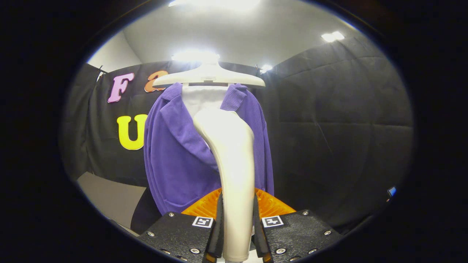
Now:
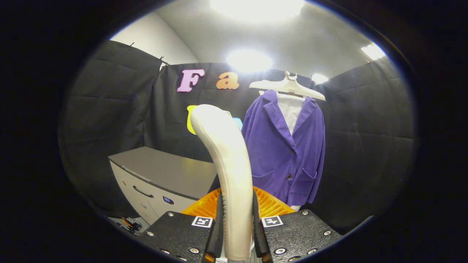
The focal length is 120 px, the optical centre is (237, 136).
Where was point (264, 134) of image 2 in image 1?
[168, 151]
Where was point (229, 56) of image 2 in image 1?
[171, 54]
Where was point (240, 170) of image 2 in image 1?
moved
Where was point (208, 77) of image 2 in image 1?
[138, 81]
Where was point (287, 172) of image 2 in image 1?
hidden
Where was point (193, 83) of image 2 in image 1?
[122, 90]
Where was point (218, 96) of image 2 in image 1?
[146, 102]
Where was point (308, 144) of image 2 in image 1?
hidden
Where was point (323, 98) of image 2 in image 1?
[262, 84]
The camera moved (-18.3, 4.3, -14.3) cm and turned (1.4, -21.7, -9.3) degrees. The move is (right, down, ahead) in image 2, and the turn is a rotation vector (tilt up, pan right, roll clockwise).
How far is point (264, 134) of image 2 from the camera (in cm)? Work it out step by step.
Same point in image 1: (168, 151)
Lens distortion: too large to triangulate
Depth ≈ 46.8 cm
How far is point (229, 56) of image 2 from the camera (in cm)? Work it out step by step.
Same point in image 1: (171, 54)
Lens distortion: too large to triangulate
Depth ≈ 230.8 cm
